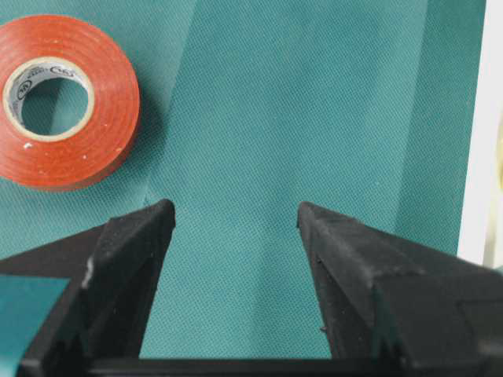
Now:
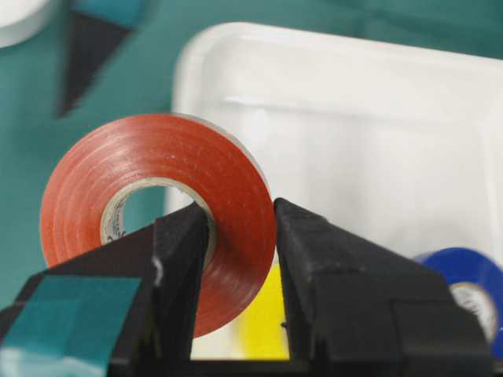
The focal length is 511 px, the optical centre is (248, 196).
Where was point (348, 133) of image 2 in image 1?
out of view
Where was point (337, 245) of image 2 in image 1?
on the gripper
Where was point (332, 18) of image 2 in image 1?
out of view
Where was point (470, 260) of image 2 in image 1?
out of view
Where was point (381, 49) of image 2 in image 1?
out of view
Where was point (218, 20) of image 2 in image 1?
out of view
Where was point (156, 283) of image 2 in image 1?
on the gripper
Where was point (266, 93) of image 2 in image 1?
out of view
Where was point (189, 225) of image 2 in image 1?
on the gripper
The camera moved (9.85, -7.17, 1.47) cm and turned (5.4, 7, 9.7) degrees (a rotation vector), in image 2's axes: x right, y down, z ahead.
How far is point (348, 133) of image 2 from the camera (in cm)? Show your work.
Same point in image 1: out of view, so can't triangulate
Depth by eye ≈ 30.4 cm
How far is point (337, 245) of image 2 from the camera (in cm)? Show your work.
Same point in image 1: it moves with the camera, so can't triangulate
Depth by eye ≈ 10.7 cm
